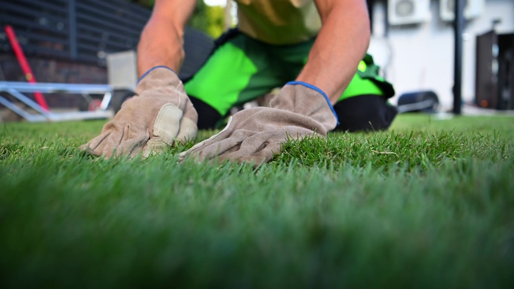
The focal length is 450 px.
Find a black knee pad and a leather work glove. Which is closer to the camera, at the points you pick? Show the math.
Black knee pad: at (364, 113), depth ≈ 98.5 cm
Leather work glove: at (270, 126), depth ≈ 65.2 cm
Comparison: 65.2 < 98.5
Closer: leather work glove
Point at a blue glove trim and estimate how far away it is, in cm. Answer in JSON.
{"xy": [317, 90], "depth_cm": 70.8}
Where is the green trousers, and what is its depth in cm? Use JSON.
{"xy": [264, 72], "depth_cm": 115.1}
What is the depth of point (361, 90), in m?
1.012
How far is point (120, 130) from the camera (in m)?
0.680
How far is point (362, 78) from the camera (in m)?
1.031
